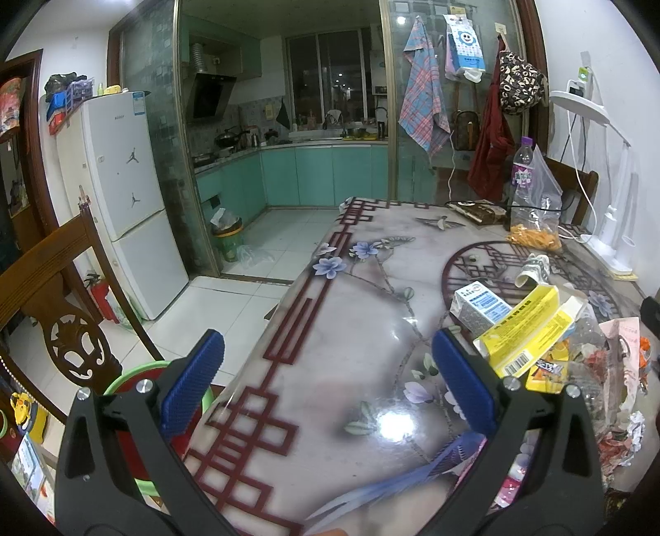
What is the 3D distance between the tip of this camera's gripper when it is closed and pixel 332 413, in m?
0.142

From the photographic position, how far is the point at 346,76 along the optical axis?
2.491m

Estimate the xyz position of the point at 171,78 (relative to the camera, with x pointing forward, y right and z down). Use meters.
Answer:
(1.032, -0.959, -1.101)

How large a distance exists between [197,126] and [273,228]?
1.391 meters

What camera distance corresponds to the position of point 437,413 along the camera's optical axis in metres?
0.199

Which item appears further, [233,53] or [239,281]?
[233,53]

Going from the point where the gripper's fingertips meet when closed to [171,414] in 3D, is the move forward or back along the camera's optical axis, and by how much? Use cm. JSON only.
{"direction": "back", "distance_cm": 7.3}

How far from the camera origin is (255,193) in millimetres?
2616

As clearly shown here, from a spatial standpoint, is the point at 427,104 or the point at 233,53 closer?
the point at 427,104

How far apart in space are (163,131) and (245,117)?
77.87 inches

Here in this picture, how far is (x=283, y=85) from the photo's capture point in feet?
8.638

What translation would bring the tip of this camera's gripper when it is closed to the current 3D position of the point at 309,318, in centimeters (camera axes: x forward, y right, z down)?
(20.4, -2.6, 4.4)

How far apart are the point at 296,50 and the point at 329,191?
196.0cm

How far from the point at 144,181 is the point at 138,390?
1.629 m

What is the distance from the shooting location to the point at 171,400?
0.060 meters

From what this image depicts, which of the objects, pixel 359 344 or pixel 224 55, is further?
pixel 224 55

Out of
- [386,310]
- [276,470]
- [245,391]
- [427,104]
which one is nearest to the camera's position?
[276,470]

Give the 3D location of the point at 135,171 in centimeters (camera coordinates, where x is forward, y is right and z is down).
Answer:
(110.2, -112.4, -51.2)

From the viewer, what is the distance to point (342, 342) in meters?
0.294

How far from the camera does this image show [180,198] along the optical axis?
149.7 cm

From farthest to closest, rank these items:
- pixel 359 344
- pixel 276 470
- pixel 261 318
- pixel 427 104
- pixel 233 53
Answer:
pixel 233 53 > pixel 261 318 > pixel 427 104 > pixel 359 344 > pixel 276 470

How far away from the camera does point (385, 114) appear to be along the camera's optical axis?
2.575 metres

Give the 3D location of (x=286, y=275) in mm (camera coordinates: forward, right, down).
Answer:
(1740, -289, 110)

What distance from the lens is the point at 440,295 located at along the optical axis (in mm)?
352

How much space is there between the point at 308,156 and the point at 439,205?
2.153m

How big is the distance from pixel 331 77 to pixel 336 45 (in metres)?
0.457

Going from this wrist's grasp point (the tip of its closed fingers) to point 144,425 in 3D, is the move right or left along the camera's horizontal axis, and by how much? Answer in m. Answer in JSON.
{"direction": "left", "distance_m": 0.049}
